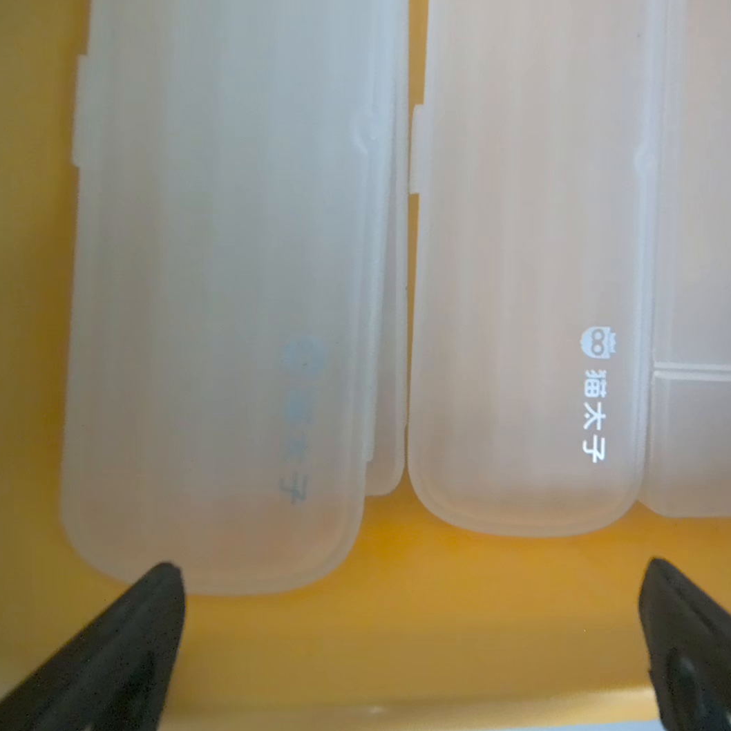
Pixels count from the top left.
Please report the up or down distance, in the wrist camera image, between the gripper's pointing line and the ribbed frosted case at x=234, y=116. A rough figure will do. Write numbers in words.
up by three inches
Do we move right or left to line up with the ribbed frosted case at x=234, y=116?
left
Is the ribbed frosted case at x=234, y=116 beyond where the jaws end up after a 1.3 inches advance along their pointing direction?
yep
